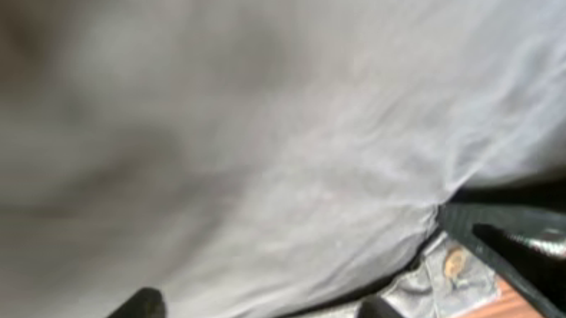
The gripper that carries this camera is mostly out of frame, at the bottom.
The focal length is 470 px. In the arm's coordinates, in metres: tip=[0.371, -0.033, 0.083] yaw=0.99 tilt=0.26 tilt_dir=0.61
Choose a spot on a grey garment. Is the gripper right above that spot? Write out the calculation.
Grey garment: pixel (215, 73)
Going straight down, the gripper lands at: (201, 111)
Gap right in the picture ≈ 0.006 m
Gap up in the picture ≈ 0.015 m
Picture right, in the arm's axes = (cos(yaw), sin(yaw)) = (cos(0.99), sin(0.99)) = (0.549, 0.836)
Picture up, in the arm's axes = (-sin(yaw), cos(yaw)) = (-0.836, 0.549)
Move = gap right · picture right + gap up · picture up = 0.006 · (0.549, 0.836) + 0.015 · (-0.836, 0.549) = (-0.009, 0.013) m
Target = tip + move = (0.371, -0.033) + (-0.009, 0.013) = (0.362, -0.020) m
Distance to move = √((-0.009)² + 0.013²) = 0.016 m
Lined up (within 0.02 m)? 0.016 < 0.02, so yes
